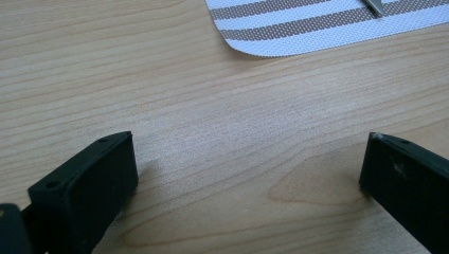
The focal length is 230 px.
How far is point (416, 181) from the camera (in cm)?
6.3
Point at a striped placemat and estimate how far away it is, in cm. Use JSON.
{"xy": [268, 28], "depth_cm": 13.5}
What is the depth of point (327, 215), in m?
0.092
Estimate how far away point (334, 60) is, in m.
0.126
